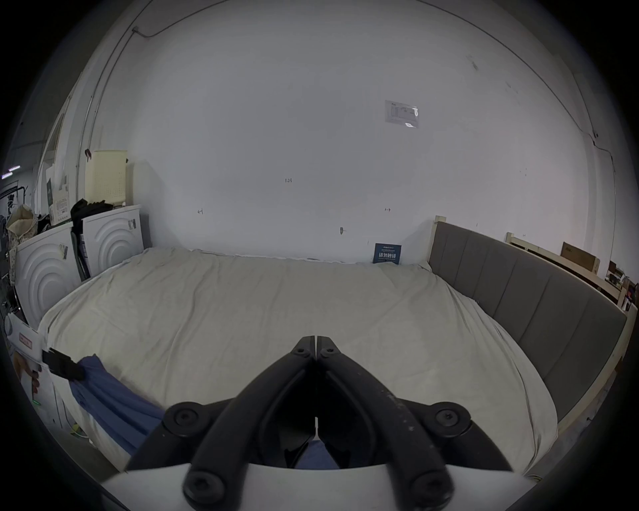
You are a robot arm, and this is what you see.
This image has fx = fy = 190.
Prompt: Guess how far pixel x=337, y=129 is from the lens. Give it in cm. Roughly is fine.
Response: Around 95 cm.

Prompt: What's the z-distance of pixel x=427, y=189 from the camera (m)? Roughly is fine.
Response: Around 1.03 m.

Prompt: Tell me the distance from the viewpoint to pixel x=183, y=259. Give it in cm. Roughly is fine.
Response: Around 92 cm.

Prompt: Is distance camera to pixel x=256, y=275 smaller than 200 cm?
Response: Yes.

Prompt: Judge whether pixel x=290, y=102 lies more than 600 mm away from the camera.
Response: Yes.

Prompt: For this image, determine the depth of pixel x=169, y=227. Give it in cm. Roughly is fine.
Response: Around 118 cm.

